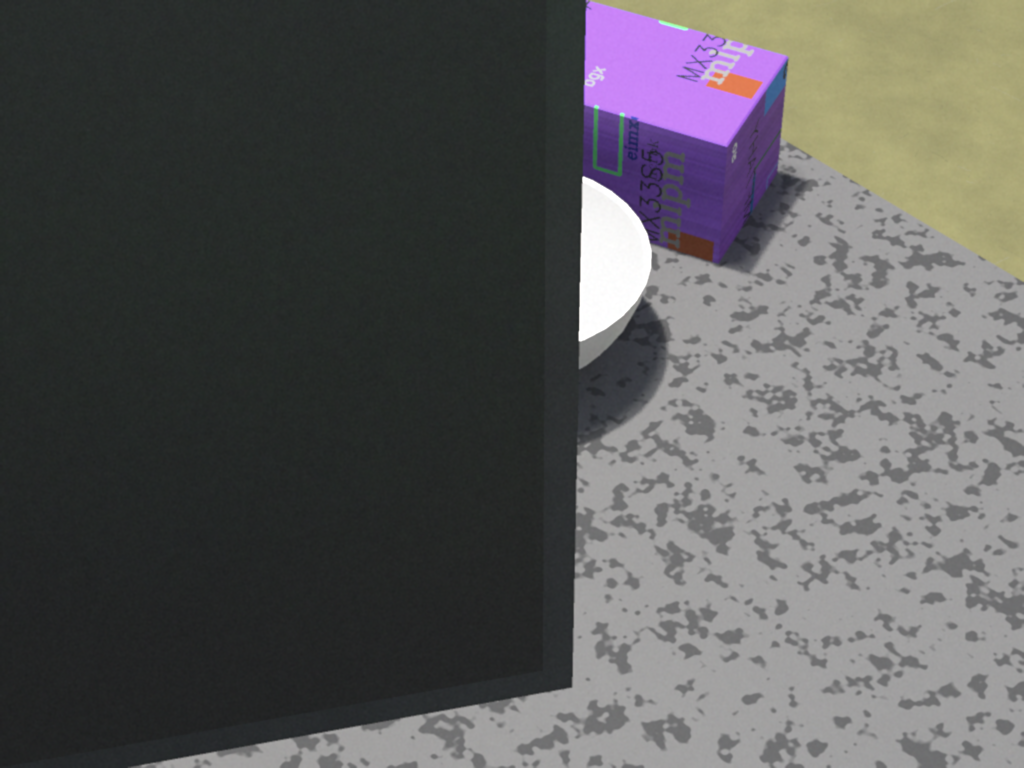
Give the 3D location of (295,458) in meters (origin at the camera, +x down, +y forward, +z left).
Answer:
(0.019, 0.567, 0.054)

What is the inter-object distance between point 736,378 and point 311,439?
42.7 cm

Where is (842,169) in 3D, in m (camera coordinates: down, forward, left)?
(-0.202, 2.133, -0.311)

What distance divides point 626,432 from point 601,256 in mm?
87

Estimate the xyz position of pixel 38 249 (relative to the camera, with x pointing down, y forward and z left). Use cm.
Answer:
(-3.0, 50.4, 10.5)

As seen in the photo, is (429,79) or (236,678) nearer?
(429,79)

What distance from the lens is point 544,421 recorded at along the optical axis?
579 mm

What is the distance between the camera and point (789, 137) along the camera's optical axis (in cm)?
216.8

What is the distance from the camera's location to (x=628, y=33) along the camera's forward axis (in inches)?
40.47

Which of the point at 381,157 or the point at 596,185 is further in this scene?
the point at 596,185

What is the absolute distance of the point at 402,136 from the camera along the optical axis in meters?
0.505

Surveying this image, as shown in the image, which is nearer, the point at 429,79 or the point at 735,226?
the point at 429,79

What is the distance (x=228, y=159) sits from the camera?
49.8 centimetres

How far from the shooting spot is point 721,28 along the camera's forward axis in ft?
7.529

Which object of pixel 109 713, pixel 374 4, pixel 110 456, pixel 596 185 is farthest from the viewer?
pixel 596 185

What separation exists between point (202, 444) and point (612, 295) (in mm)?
438

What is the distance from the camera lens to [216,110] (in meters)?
0.489

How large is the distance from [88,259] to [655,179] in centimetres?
52.0

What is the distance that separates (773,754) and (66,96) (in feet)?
1.447

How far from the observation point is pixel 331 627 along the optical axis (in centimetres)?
61.5

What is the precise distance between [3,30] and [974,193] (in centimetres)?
173.1

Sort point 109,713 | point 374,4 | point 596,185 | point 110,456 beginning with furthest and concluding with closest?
point 596,185 → point 109,713 → point 110,456 → point 374,4

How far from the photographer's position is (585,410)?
0.952 m
